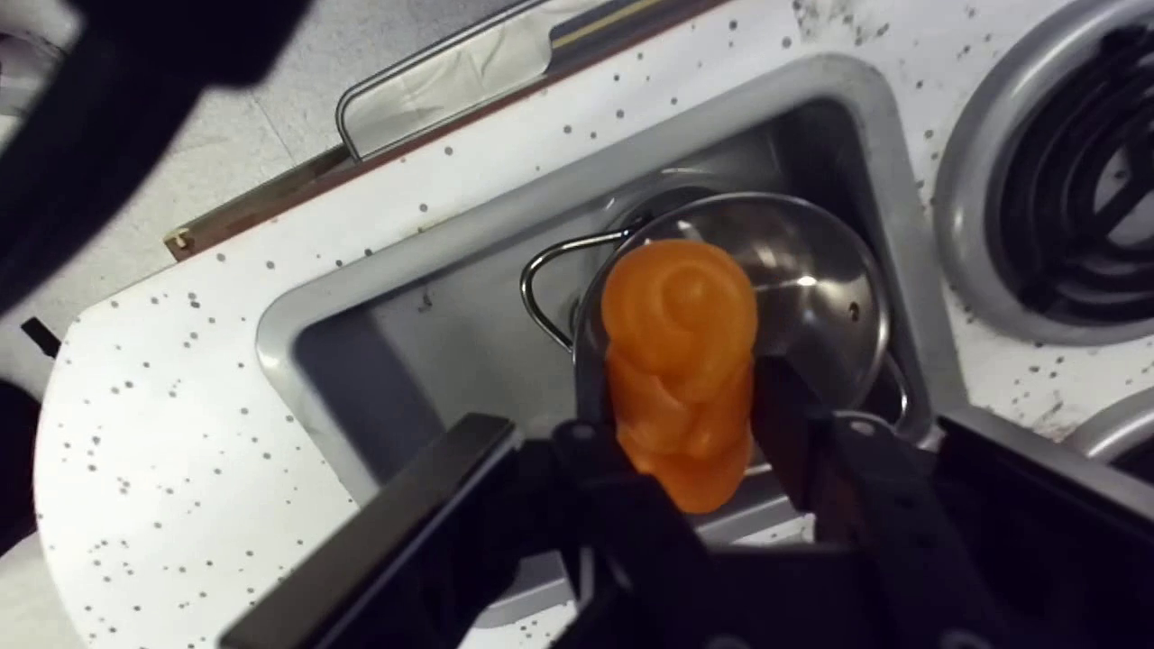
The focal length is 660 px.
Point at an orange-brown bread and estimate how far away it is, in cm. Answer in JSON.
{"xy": [681, 360], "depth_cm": 14.4}
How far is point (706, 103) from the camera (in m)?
0.237
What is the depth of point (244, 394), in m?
0.271
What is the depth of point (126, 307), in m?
0.254
